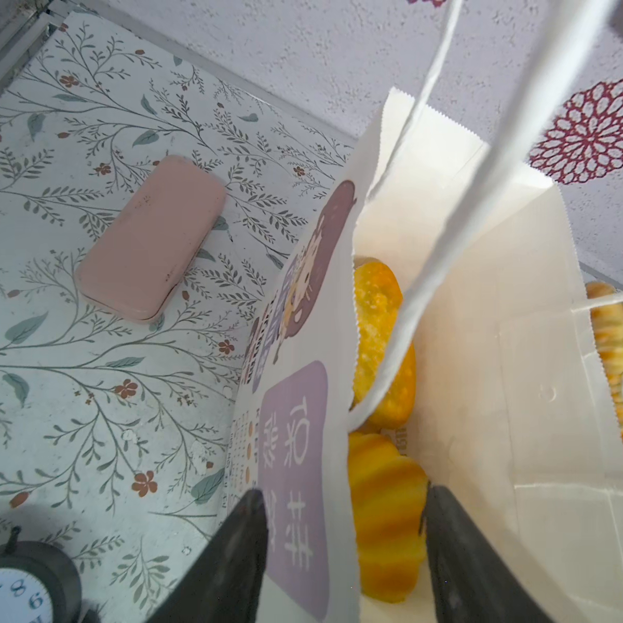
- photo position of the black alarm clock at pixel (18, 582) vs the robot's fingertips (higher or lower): lower
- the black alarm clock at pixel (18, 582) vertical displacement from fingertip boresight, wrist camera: 0.154 meters down
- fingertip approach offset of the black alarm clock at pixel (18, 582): 0.064 meters
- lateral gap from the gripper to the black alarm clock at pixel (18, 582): 0.206 meters left
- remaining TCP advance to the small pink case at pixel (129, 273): 0.231 meters
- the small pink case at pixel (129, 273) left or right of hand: left
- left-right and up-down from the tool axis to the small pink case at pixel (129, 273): 0.193 meters left; 0.025 meters down
